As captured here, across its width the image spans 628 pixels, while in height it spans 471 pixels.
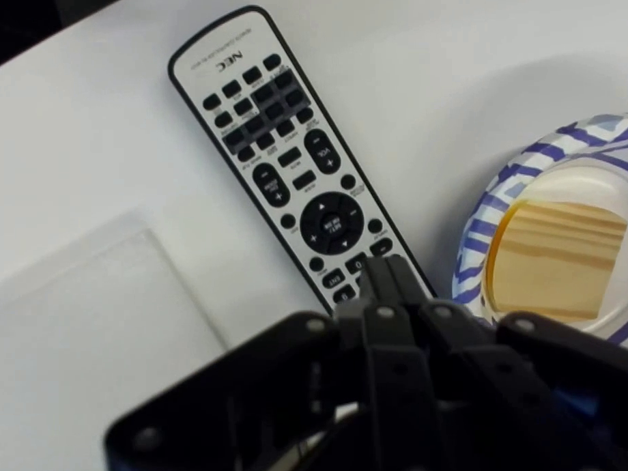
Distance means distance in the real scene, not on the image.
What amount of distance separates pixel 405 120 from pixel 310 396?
16.5 cm

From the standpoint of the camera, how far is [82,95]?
0.22 metres

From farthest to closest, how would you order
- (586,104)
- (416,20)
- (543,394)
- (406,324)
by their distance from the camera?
(586,104) > (416,20) > (406,324) > (543,394)

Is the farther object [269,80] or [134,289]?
[134,289]

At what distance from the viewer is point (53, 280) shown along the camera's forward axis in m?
0.24

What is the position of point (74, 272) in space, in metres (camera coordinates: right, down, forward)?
(-0.116, 0.018, 0.237)

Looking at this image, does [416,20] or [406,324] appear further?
[416,20]

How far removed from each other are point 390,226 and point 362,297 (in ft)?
0.30

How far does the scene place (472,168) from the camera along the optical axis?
0.853 feet

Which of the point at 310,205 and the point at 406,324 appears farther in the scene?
the point at 310,205

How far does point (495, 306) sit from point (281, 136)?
5.77 inches

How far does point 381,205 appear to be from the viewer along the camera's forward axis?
0.24 m

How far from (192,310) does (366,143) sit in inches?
4.75

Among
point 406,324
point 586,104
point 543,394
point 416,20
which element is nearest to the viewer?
point 543,394

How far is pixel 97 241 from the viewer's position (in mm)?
237

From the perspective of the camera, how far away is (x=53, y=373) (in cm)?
24.6

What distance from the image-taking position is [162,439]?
0.08 metres

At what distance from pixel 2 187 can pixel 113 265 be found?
61 mm

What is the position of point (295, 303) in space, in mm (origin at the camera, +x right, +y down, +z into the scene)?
(-10, 35, 259)

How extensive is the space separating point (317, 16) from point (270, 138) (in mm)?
64

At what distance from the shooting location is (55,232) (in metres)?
0.23

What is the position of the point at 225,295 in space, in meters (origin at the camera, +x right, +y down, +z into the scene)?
(-0.045, 0.031, 0.252)

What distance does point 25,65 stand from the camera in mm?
217
